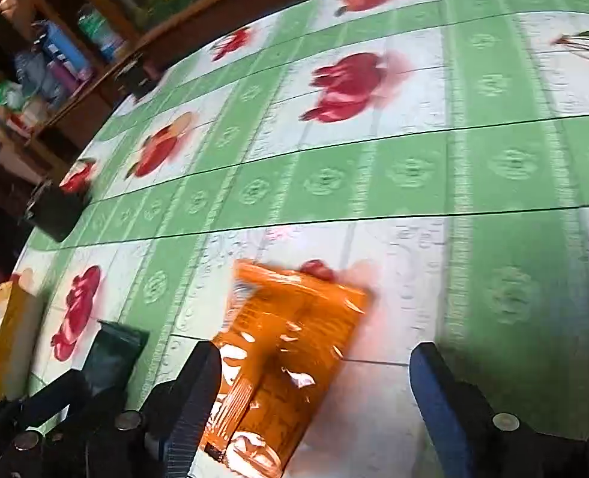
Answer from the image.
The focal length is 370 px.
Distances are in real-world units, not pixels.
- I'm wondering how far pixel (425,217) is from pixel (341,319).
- Approximately 61 mm.
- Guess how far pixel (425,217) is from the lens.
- Approximately 161 mm.
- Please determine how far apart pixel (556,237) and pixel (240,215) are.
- Approximately 173 mm.
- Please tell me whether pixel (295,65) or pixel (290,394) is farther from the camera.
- Pixel (295,65).
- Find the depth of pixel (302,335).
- Approximately 147 mm.
